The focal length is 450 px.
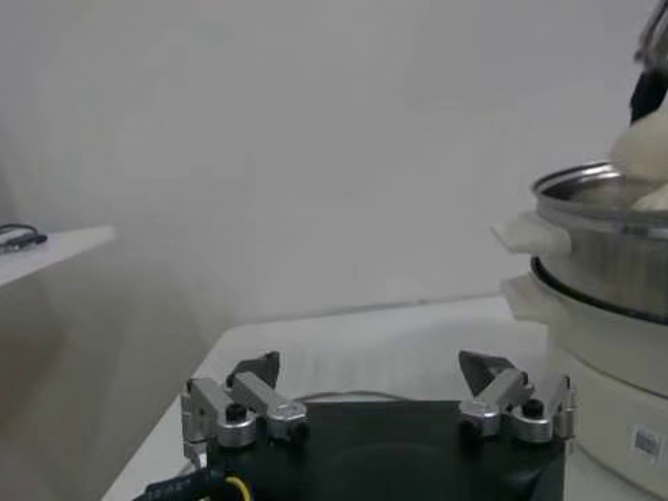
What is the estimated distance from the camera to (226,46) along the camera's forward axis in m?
0.663

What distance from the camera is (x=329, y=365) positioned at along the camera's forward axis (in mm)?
585

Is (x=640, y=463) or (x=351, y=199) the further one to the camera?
(x=351, y=199)

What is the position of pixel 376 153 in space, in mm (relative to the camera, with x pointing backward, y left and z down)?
(-682, -64, -148)

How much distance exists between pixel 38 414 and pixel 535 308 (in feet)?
2.990

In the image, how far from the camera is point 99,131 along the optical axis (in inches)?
27.91

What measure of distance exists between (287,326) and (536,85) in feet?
1.718

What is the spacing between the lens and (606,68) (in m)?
0.625

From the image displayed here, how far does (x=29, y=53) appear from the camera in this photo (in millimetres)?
689

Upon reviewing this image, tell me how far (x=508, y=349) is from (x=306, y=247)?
0.341 metres

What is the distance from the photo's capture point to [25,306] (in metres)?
0.794

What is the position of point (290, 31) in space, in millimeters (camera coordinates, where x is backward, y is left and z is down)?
(-650, 63, -315)

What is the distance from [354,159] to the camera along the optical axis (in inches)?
27.09

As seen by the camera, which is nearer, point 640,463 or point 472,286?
point 640,463

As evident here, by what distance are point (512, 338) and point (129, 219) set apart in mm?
614

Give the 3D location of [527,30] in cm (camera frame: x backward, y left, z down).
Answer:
(-62.1, -27.2, -30.9)

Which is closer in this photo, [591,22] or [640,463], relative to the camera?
[640,463]

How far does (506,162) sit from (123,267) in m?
0.645

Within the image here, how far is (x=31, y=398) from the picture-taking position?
84.0cm

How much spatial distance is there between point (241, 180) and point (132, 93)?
0.685 feet

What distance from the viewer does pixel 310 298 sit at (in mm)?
749
